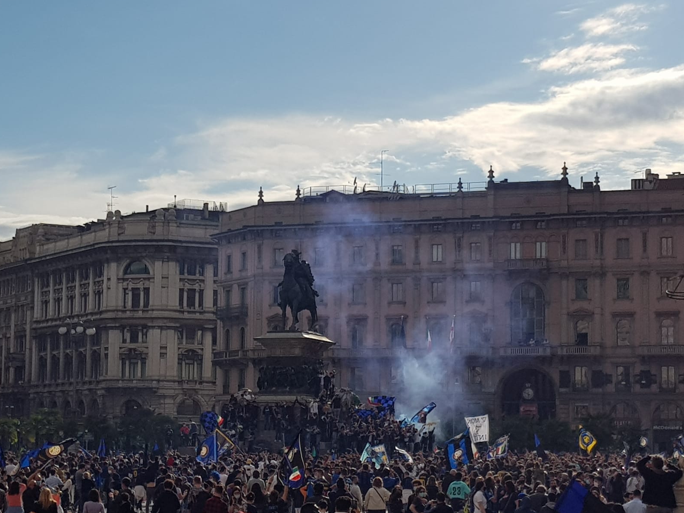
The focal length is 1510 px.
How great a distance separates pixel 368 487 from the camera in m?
35.8

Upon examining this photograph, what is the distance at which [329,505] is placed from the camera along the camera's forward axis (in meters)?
26.2

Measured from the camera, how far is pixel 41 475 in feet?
120

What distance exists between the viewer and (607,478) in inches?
1316

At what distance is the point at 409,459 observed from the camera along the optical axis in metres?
42.7

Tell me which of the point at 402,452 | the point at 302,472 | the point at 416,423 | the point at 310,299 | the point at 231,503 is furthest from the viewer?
the point at 416,423

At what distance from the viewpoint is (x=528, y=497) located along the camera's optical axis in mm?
24547

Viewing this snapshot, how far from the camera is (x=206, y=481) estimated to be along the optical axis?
109 ft

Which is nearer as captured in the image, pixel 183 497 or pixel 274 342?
pixel 183 497

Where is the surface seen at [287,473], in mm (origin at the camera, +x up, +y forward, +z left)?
(-4640, 32206, 1154)

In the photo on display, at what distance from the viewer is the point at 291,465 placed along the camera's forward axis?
3127 centimetres

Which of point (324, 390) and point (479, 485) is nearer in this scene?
point (479, 485)

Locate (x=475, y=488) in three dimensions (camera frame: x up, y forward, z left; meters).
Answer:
(-4.55, 29.64, -2.62)

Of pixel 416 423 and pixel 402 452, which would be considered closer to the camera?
pixel 402 452

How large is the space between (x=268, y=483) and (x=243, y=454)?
1398 centimetres

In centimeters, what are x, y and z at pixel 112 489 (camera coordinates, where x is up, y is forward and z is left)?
(-595, 3859, 586)

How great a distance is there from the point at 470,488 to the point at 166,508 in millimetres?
7121

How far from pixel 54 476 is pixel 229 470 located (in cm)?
432

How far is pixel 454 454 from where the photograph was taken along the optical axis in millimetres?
36215

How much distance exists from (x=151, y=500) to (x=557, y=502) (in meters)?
34.6

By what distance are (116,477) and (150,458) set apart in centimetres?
839

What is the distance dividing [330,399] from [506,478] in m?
25.1

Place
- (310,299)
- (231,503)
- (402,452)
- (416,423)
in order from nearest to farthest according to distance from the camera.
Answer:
1. (231,503)
2. (402,452)
3. (310,299)
4. (416,423)
